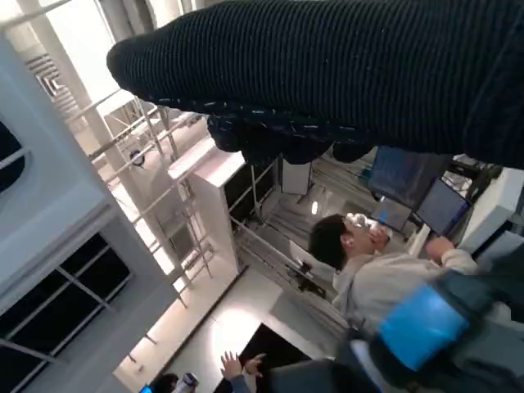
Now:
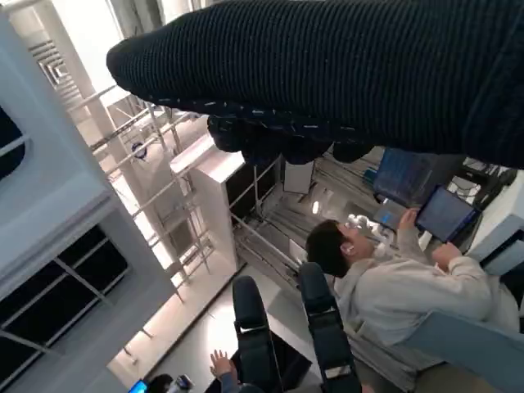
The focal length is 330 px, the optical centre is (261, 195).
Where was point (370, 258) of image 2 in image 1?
[368, 254]
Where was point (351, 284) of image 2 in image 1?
[348, 279]
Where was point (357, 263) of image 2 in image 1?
[354, 258]
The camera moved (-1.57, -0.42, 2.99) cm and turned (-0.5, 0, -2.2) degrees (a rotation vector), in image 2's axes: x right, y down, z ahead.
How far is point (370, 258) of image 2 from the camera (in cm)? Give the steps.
In image 1: (368, 254)
Lens distortion: small
Corrected for the turn = (368, 254) rotated by (0.5, 0, 2.2) degrees = (366, 255)
Shift in x = 366 - 370 = -4 px, too small to triangulate
Depth by eye ≈ 116.6 cm
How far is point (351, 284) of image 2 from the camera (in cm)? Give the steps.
In image 1: (348, 279)
Lens distortion: small
Corrected for the turn = (348, 279) rotated by (0.5, 0, 2.2) degrees = (345, 279)
Shift in x = 345 - 351 = -6 px, too small to triangulate
Depth by eye ≈ 111.3 cm
